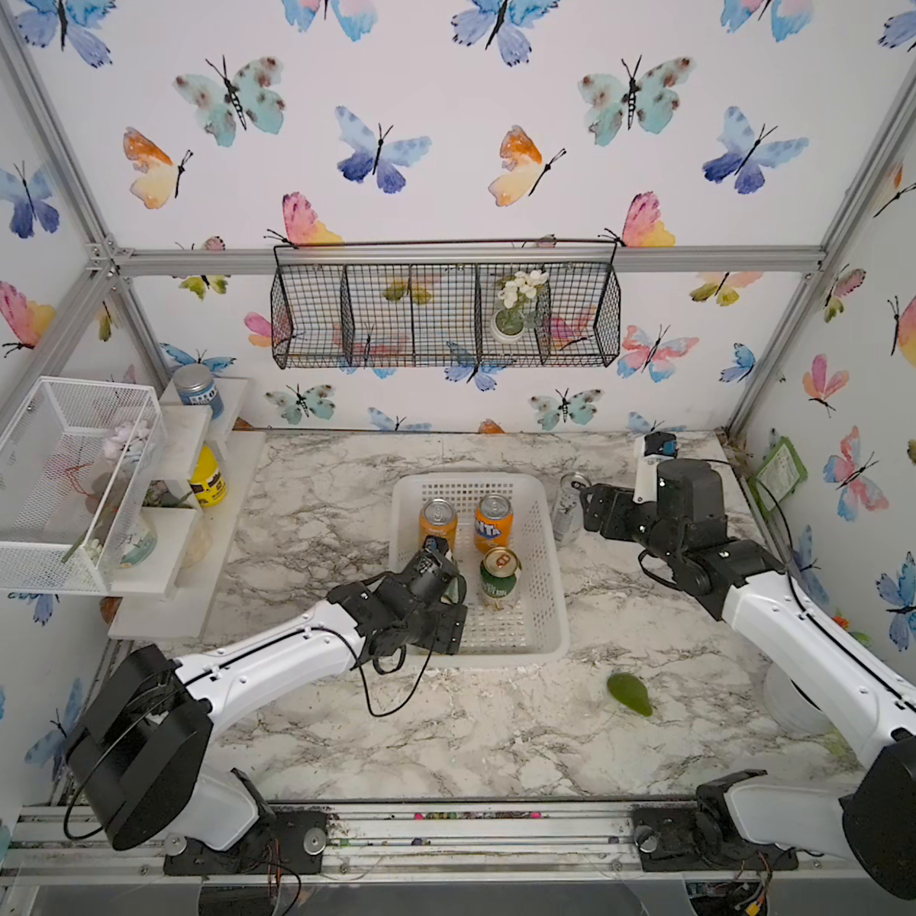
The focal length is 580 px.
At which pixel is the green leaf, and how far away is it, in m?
(626, 685), 0.878 m
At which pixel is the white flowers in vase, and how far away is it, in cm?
(507, 323), 97.4 cm
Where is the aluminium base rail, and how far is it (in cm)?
(702, 833), 67.9 cm
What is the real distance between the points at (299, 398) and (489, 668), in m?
0.668
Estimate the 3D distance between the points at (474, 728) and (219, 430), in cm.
66.1
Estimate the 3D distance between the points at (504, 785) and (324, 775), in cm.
25.4
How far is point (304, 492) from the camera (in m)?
1.135
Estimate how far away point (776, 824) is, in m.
0.582
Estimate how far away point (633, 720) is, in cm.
85.5
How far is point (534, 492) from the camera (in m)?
1.009
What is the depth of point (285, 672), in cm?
50.9
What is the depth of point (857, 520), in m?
0.921
